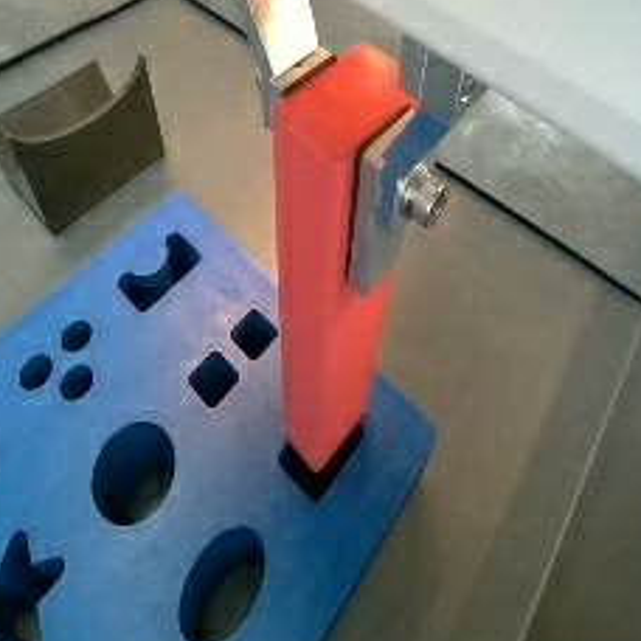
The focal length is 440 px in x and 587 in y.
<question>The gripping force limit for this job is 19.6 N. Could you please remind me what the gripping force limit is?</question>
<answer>19.6 N.</answer>
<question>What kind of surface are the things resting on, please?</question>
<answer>A plain, grey-brown flat surface.</answer>
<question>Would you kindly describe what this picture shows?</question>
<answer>A metal gripper holds a long red-orange bar upright at a dark hole in a blue board with variously shaped cut-outs, while a dark grey curved block sits nearby on a grey-brown surface.</answer>
<question>In this picture, how far from the camera is pixel (366, 167) in meters?</question>
<answer>around 0.112 m</answer>
<question>Pixel (111, 501) — depth in meters?</question>
<answer>around 0.242 m</answer>
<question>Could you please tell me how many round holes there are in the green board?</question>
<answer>The board is actually blue rather than green, and it has three small round holes and two large ones in view.</answer>
<question>How far from the camera would you say the blue block at (125, 493) is in meters?</question>
<answer>around 0.257 m</answer>
<question>Taking depth into account, what's the distance between the long red-orange bar at (330, 296) and the blue block at (125, 493) in meters?</question>
<answer>around 0.184 m</answer>
